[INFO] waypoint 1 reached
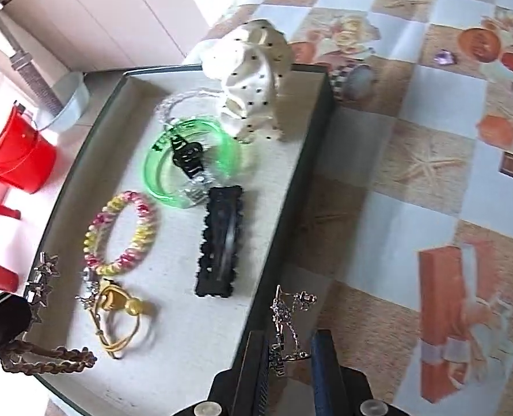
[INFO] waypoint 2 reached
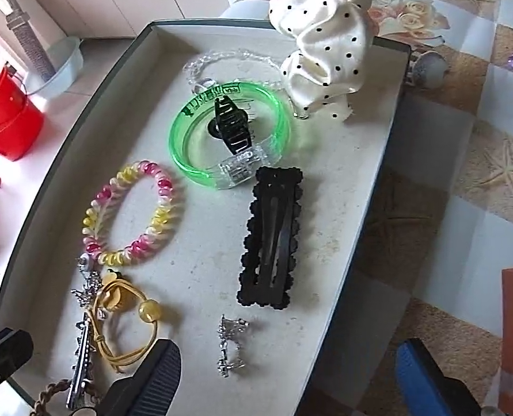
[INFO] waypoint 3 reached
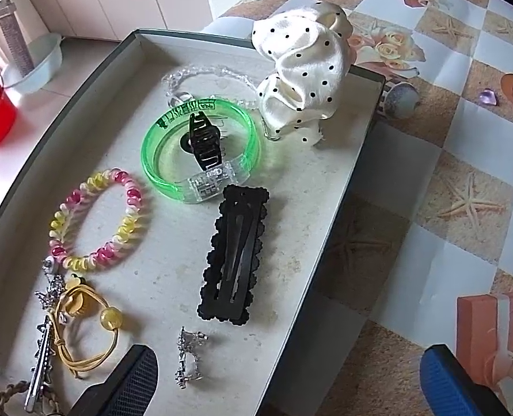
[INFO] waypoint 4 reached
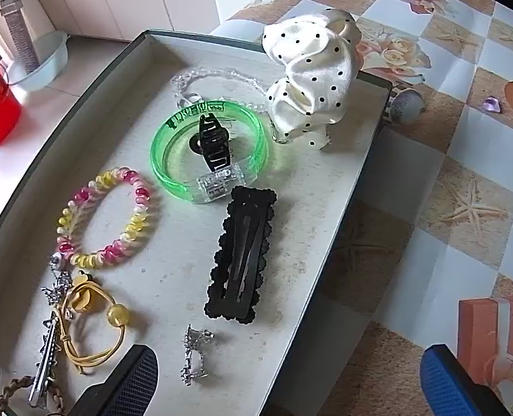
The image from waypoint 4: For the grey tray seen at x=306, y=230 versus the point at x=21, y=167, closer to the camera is the grey tray seen at x=306, y=230.
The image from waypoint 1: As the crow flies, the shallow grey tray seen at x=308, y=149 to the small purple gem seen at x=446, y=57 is 16.0 cm.
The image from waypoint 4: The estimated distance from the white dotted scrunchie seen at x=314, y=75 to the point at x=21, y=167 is 124.3 cm.
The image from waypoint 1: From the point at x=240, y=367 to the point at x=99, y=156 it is 29.1 cm.
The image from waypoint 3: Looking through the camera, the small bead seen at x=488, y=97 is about 24.2 cm away.
